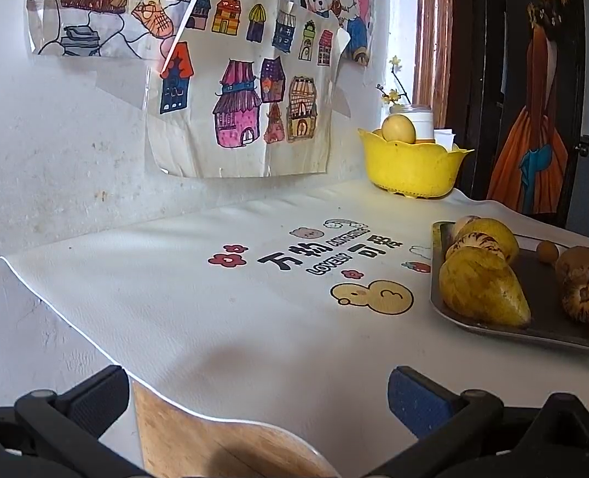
Query: Is the spot at pixel (437, 83) out past 2 m from the camera?
Options: Yes | No
Result: No
Query: The spot at pixel (226, 72) — depth?
Options: 0.452 m | 0.798 m | 1.408 m
Result: 0.452 m
Query: Say whether the spot at pixel (148, 253) is located less than 0.2 m from the camera that shot this.
Options: Yes | No
Result: No
Query: Out of the spot at pixel (103, 213) and the spot at pixel (382, 424), which is closer in?
Options: the spot at pixel (382, 424) | the spot at pixel (103, 213)
Result: the spot at pixel (382, 424)
